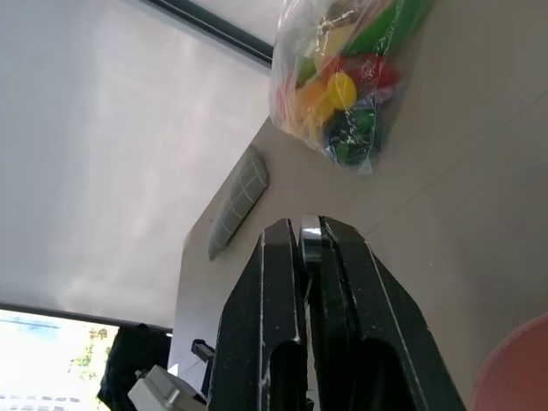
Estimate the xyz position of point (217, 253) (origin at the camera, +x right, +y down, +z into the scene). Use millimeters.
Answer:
(-110, 94, 679)

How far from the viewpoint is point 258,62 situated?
0.837 metres

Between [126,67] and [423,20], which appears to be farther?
[126,67]

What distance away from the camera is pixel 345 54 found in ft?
1.155

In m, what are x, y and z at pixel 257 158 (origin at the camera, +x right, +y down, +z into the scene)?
(-0.030, -0.082, 0.615)

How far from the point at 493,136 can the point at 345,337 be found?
25.3 cm

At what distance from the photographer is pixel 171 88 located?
863 mm

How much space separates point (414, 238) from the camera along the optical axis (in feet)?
0.939

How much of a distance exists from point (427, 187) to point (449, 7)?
0.179 meters

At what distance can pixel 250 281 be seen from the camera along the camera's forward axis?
72 mm

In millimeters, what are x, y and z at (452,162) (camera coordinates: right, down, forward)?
(142, -34, 277)

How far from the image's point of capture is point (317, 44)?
1.301 feet

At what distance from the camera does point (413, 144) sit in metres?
0.316

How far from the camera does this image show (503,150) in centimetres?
24.3

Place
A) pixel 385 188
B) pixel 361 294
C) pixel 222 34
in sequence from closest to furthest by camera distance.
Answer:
1. pixel 361 294
2. pixel 385 188
3. pixel 222 34

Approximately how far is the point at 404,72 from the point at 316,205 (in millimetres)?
172

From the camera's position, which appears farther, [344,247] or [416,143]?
[416,143]

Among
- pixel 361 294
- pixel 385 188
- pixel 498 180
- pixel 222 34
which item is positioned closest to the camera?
pixel 361 294

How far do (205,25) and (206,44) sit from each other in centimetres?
4.7

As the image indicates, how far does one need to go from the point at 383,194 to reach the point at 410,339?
0.284 metres

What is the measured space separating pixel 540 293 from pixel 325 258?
0.600ft

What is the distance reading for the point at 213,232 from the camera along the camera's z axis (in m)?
0.683

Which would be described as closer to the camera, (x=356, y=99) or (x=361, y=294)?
(x=361, y=294)
